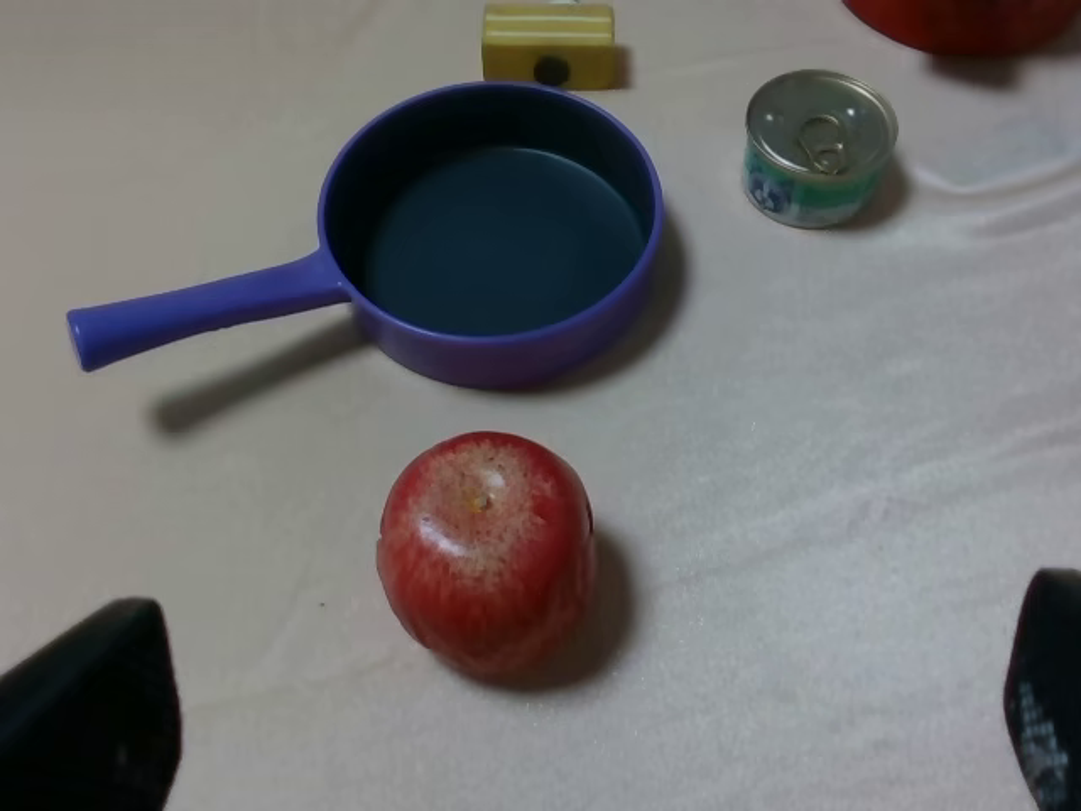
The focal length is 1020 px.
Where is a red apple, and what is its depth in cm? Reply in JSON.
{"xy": [488, 549], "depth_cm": 31.8}
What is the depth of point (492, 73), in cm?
51.9
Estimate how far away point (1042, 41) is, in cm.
53.1
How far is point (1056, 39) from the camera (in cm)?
53.5
